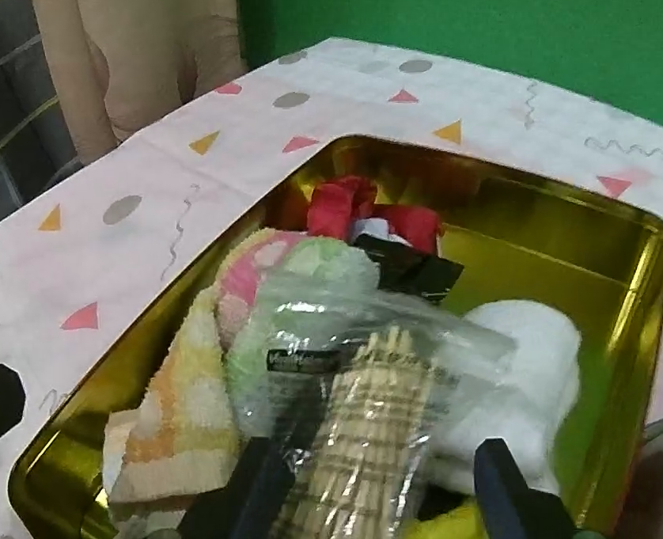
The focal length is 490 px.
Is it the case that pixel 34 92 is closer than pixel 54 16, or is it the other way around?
pixel 54 16

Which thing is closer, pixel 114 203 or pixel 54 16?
pixel 114 203

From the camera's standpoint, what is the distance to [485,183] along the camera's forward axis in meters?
0.225

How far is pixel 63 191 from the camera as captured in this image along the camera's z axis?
1.215ft

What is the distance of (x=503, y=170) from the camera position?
0.217 meters

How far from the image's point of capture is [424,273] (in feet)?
0.633

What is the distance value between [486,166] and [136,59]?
39.5cm

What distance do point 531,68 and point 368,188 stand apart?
0.267 meters

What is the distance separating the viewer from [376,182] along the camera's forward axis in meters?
0.258

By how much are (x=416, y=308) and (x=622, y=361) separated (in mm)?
103

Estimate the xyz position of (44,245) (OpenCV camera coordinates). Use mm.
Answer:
(-213, -22, 317)

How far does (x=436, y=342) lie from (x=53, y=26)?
51.3 cm

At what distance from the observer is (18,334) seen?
0.254m

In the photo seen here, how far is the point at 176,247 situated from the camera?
28.3cm

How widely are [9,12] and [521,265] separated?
77.6 centimetres

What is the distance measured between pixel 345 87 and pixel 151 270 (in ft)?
0.810

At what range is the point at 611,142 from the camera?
0.306 m

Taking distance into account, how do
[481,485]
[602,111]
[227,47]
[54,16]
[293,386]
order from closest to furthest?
[481,485], [293,386], [602,111], [54,16], [227,47]

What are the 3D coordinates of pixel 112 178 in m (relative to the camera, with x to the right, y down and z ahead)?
(-0.180, -0.077, 0.369)

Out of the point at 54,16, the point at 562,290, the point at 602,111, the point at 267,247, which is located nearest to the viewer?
the point at 267,247

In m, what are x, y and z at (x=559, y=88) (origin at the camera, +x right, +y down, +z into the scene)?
(0.195, -0.164, 0.373)

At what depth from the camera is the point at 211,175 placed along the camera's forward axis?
1.106 feet

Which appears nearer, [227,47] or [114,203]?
[114,203]
